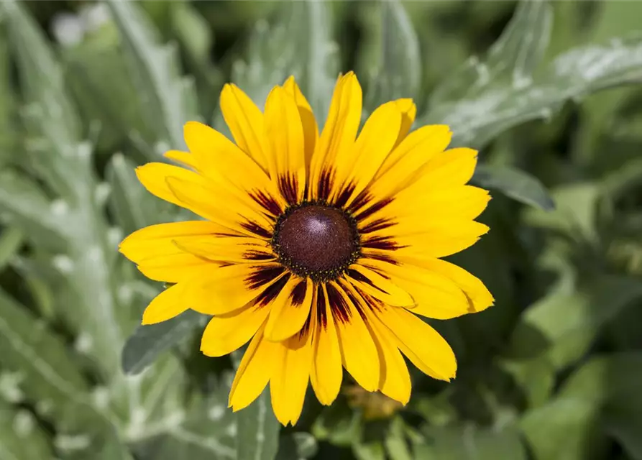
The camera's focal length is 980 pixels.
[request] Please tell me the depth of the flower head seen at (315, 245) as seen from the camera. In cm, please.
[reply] 22.1 cm
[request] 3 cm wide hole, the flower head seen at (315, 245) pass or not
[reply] No
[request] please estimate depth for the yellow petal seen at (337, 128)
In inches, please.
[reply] 8.6 in
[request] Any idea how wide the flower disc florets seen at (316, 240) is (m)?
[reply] 0.020 m
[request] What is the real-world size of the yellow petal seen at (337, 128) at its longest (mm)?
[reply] 28 mm
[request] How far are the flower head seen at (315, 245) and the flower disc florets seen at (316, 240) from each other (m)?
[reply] 0.001 m
